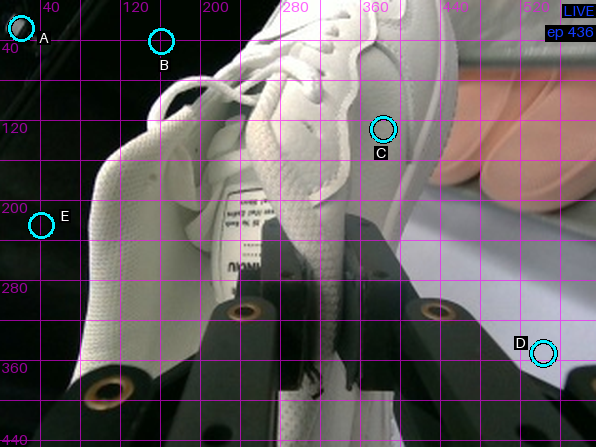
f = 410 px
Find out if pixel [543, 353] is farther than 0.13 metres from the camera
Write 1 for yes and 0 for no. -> 1
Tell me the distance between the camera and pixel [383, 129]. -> ~0.133 metres.
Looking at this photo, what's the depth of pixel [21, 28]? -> ~0.922 metres.
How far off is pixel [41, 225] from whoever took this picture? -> ~1.100 metres.
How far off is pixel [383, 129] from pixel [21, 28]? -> ~1.128 metres.
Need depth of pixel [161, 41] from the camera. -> ~1.122 metres.
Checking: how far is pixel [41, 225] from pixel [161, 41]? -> ~0.618 metres.
